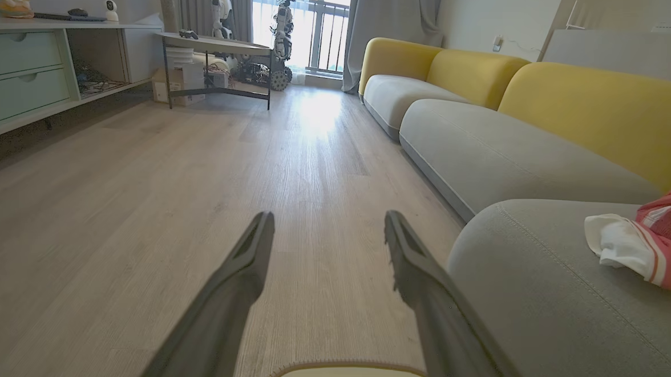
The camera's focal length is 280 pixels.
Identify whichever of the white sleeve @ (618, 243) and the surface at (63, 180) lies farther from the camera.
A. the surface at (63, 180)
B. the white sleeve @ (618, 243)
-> A. the surface at (63, 180)
